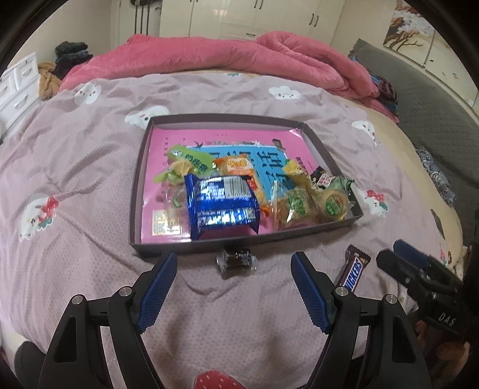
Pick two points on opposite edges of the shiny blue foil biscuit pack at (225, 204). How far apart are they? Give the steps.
Actual size ≈ 6.8 cm
Edges: (187, 208), (257, 201)
Apparent size = √((257 − 187)² + (208 − 201)²) = 70 px
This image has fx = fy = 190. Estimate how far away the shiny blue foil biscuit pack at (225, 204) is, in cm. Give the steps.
Distance = focal length × actual size / apparent size = 190 × 6.8 / 70 = 18.5 cm
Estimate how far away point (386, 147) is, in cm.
45.8
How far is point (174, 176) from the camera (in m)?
0.205
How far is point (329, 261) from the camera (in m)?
0.210
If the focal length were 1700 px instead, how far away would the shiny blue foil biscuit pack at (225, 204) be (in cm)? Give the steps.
Distance = focal length × actual size / apparent size = 1700 × 6.8 / 70 = 165.1 cm
